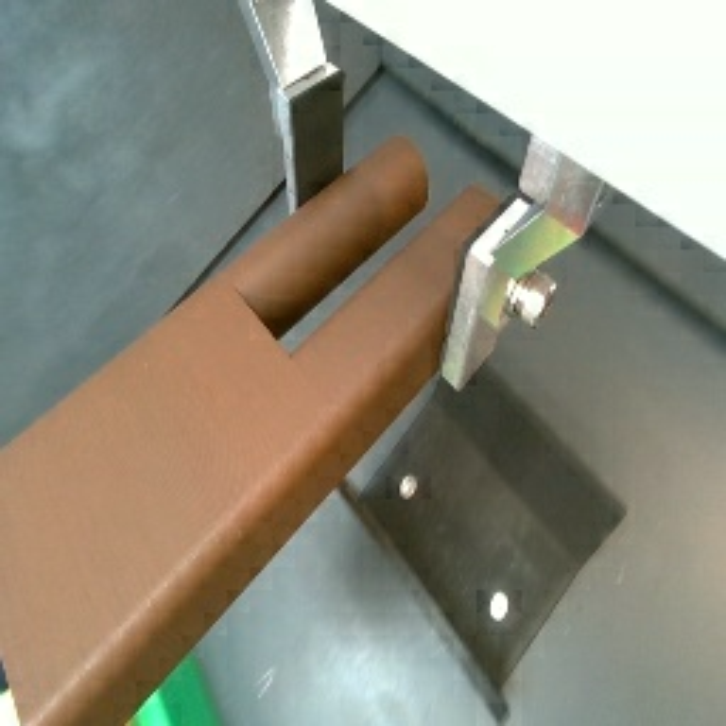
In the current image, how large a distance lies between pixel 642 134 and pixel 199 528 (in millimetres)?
96

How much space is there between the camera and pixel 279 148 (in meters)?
0.39

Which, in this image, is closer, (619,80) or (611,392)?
(619,80)

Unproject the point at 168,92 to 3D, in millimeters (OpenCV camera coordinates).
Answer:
(-151, -167, 357)

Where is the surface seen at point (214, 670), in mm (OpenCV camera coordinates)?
(-95, 154, 298)

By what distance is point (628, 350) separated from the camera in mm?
296

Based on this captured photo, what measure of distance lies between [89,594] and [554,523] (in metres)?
0.25

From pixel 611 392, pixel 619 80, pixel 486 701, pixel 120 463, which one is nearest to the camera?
pixel 619 80

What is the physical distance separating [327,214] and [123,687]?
0.374ft

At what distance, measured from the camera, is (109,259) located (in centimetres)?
36.3

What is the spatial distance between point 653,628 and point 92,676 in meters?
0.28

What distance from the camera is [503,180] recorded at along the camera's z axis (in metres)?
0.36

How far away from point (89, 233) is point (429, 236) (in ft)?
1.06

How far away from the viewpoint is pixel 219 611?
10.2 cm

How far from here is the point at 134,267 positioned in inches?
14.61

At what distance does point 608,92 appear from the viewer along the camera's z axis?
6.3 cm

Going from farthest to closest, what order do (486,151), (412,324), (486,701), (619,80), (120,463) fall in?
1. (486,151)
2. (486,701)
3. (412,324)
4. (120,463)
5. (619,80)

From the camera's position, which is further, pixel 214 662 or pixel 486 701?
pixel 214 662

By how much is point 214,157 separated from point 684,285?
1.181ft

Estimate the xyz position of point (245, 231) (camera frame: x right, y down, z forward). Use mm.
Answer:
(-99, -92, 402)

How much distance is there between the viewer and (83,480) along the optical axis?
0.334 ft

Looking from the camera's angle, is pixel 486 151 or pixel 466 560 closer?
pixel 466 560

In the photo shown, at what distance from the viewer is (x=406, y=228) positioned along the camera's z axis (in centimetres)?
36.5
